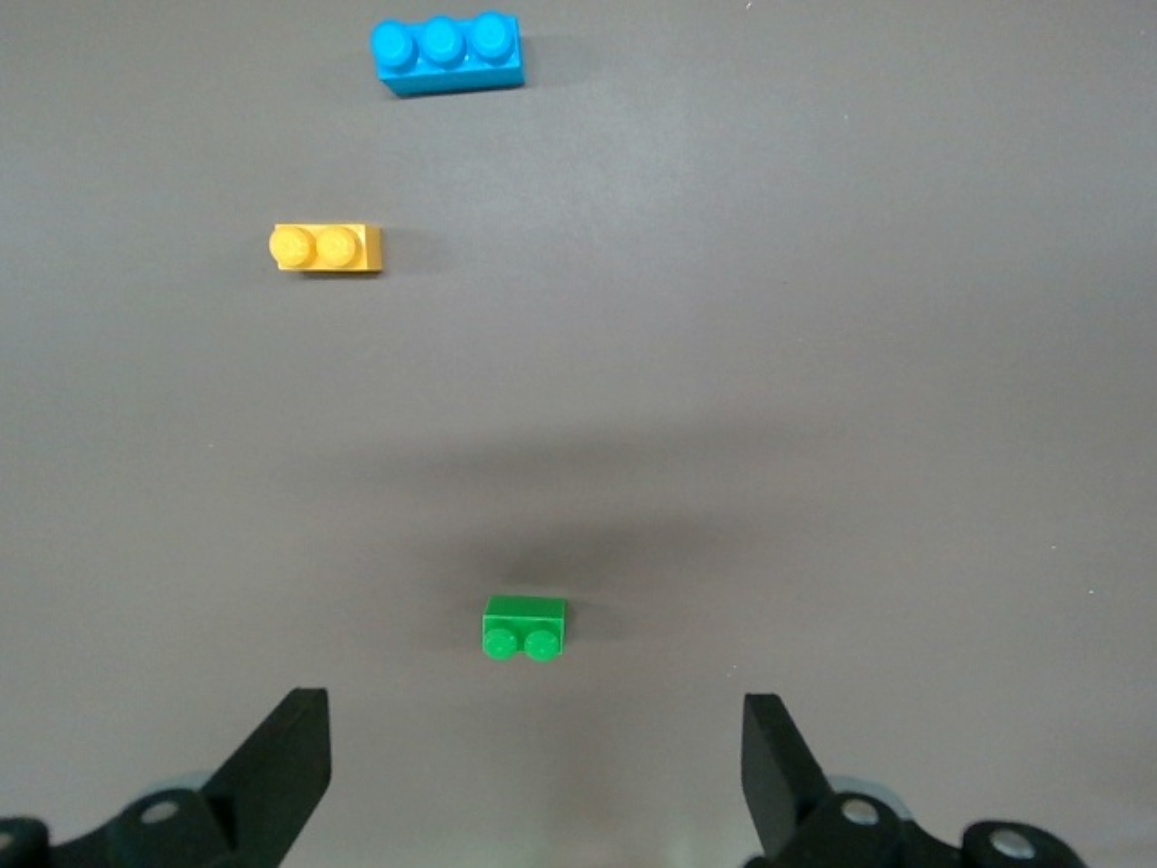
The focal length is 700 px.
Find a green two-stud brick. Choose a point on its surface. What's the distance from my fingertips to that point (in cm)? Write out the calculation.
Where the fingertips would meet: at (540, 706), depth ~ 16.4 cm
Green two-stud brick: at (523, 630), depth ~ 53.7 cm
Forward = object depth - fingertip depth = 53.7 - 16.4 = 37.3 cm
Right of the fingertips ~ -3.6 cm
Down from the fingertips ~ 8.2 cm
Total distance = sqrt(forward**2 + right**2 + down**2) = sqrt(37.3**2 + (-3.6)**2 + 8.2**2) = 38.4 cm
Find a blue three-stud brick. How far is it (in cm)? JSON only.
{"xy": [447, 53], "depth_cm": 43.6}
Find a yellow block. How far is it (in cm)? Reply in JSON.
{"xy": [326, 246], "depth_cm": 46.9}
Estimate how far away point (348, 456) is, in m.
0.550
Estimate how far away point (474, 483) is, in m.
0.554
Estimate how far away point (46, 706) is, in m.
0.600
